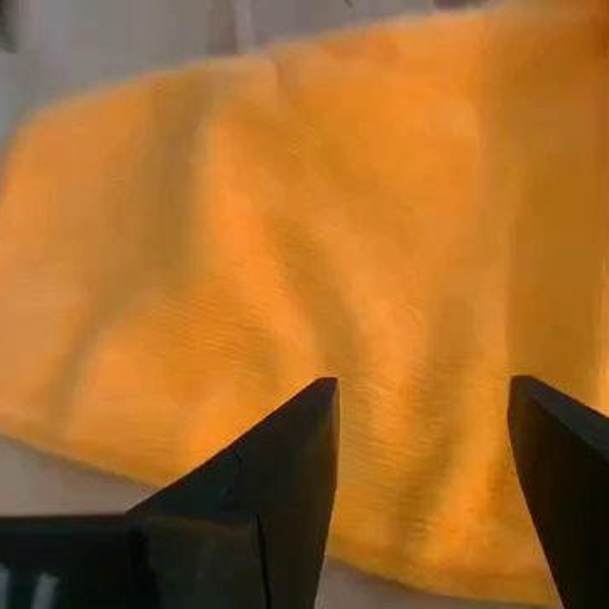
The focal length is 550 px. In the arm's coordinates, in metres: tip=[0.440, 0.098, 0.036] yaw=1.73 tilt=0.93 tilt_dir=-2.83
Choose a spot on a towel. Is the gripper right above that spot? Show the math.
Towel: at (562, 192)
Spot straight below the gripper: (445, 452)
Offset right in the picture ≈ 0.041 m
Offset up in the picture ≈ 0.077 m
Picture right, in the arm's axes = (cos(yaw), sin(yaw)) = (cos(1.73), sin(1.73)) = (-0.159, 0.987)
Picture up, in the arm's axes = (-sin(yaw), cos(yaw)) = (-0.987, -0.159)
Move = offset right × picture right + offset up × picture up = 0.041 × (-0.159, 0.987) + 0.077 × (-0.987, -0.159) = (-0.083, 0.028) m
New position = tip + move = (0.440, 0.098) + (-0.083, 0.028) = (0.357, 0.126) m
Length of the move = √((-0.083)² + 0.028²) = 0.088 m
Lined up (within 0.02 m)? 0.088 ≥ 0.02, so no
